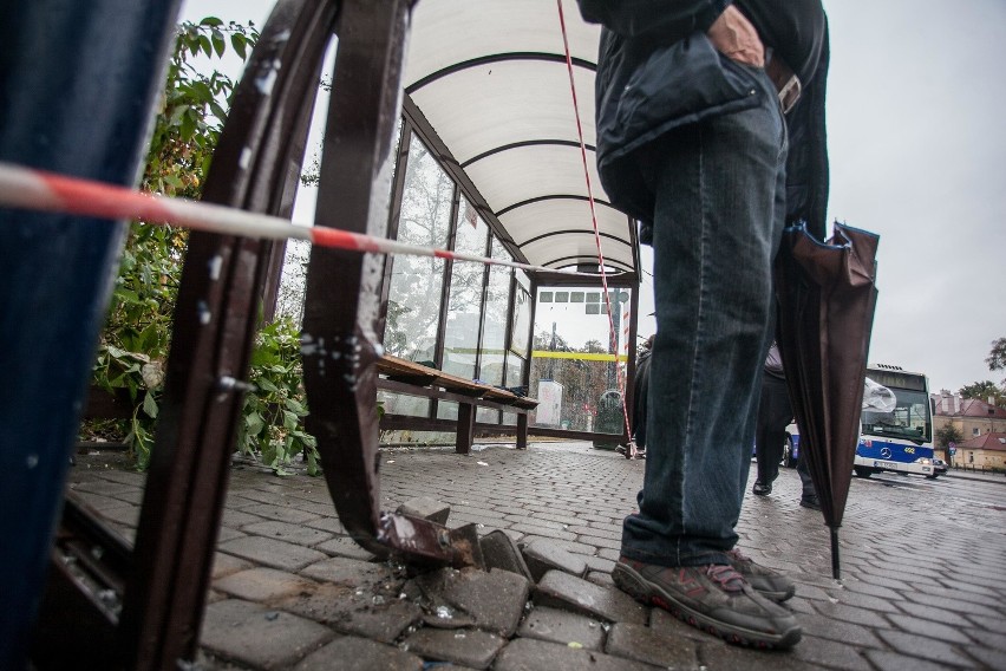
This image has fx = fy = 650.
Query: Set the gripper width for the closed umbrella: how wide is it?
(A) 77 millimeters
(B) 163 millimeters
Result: B
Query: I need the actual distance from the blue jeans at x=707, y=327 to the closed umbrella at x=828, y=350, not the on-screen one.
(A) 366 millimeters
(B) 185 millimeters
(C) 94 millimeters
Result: A
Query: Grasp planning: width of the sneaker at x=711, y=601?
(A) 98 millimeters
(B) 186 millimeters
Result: A
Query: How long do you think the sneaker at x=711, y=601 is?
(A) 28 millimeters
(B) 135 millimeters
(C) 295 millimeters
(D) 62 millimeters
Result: C
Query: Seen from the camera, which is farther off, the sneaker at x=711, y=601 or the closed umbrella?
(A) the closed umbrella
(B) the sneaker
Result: A
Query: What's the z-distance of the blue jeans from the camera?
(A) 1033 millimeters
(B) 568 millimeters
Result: A
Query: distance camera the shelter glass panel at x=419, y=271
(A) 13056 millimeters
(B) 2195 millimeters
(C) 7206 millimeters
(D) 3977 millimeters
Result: D
